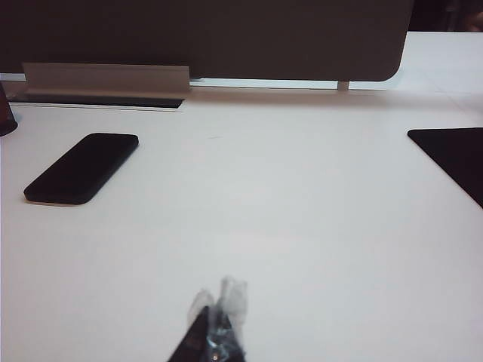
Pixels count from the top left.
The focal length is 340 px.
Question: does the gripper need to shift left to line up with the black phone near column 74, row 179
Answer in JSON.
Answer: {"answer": true}

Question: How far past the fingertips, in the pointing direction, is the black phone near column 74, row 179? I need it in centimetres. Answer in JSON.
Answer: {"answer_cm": 29.0}

